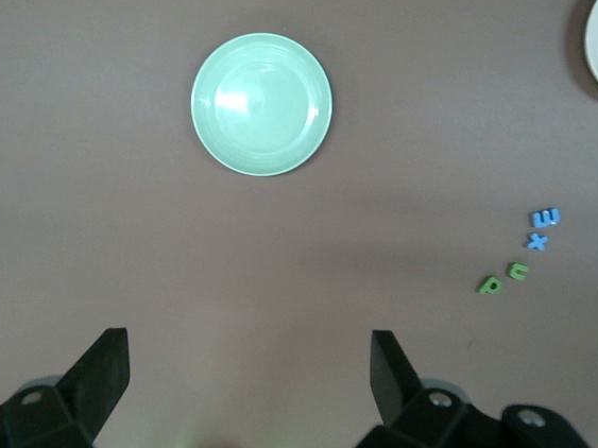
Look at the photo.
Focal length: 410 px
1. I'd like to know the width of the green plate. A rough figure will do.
~0.20 metres.
